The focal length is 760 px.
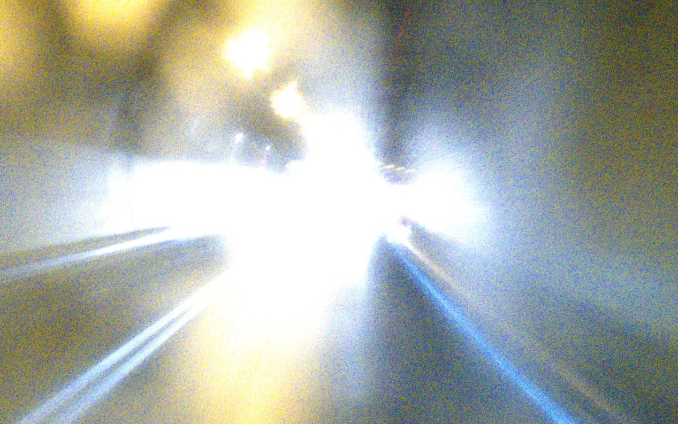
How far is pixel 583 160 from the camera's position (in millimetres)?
10191

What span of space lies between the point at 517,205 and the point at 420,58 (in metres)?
7.97

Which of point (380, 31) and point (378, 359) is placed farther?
point (380, 31)

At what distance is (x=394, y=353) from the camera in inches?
288

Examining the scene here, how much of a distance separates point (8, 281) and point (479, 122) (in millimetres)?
10619

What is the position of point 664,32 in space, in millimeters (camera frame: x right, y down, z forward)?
(3277, -1716, 7565)

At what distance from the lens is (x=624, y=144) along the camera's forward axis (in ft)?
28.8

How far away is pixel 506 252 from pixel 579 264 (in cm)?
420

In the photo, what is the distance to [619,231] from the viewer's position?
878 cm

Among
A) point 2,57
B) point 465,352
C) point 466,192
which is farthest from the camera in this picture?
point 466,192

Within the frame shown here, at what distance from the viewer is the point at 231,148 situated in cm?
4185

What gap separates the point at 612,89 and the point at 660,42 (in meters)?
1.48

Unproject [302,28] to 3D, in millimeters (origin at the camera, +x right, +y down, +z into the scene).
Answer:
(-836, -4016, 17296)

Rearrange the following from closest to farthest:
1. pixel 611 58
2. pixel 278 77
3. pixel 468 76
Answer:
pixel 611 58
pixel 468 76
pixel 278 77

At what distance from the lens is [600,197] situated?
9555 mm

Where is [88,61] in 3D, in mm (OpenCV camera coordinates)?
(-6369, -3647, 19213)

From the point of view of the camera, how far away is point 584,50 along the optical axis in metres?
9.91

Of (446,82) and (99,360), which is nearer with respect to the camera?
(99,360)

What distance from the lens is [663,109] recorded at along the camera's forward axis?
7.72 m

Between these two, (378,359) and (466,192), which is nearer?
(378,359)

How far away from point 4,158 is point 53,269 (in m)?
3.33

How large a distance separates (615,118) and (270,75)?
16.3 meters

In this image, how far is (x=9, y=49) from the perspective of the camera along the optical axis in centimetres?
1536
